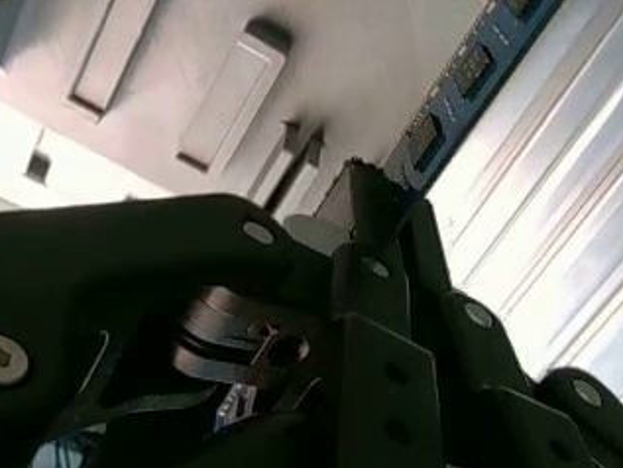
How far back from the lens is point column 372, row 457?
approximately 0.079m
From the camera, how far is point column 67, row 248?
approximately 0.095m
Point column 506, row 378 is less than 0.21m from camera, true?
yes
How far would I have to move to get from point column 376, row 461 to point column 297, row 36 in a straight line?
approximately 0.221m
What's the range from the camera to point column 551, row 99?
approximately 0.291m
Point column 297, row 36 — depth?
approximately 0.279m
